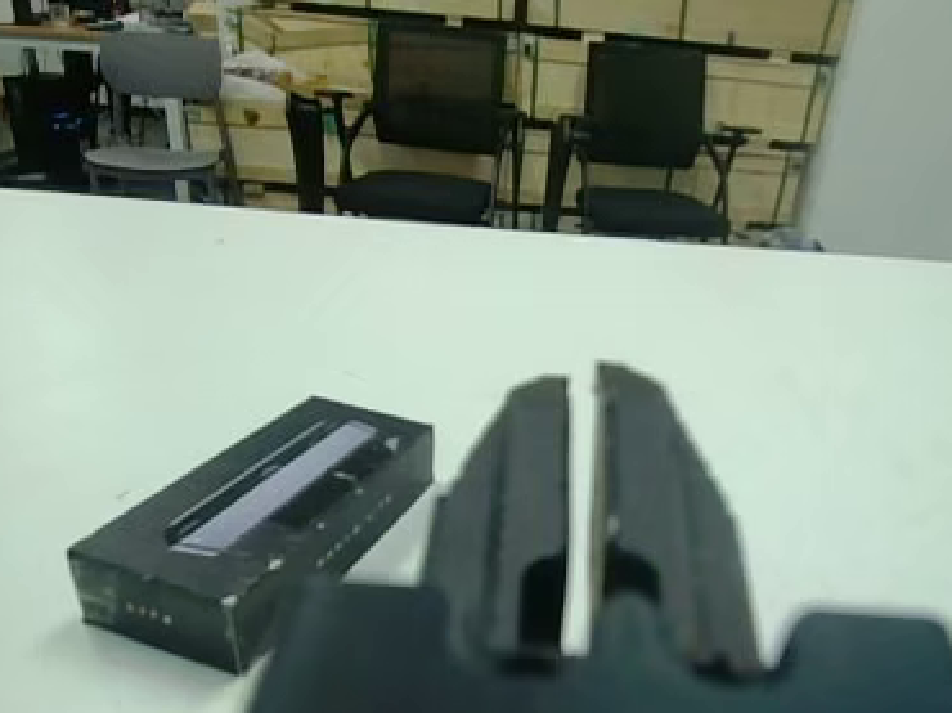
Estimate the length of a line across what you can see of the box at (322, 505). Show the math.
True size ≈ 11.7 cm
Opposite edges: (123, 632), (434, 435)
Size in the image = √((434 - 123)² + (632 - 435)²) = 368 px
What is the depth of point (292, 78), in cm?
208.3
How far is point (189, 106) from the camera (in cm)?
199.1
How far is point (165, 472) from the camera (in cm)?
28.4
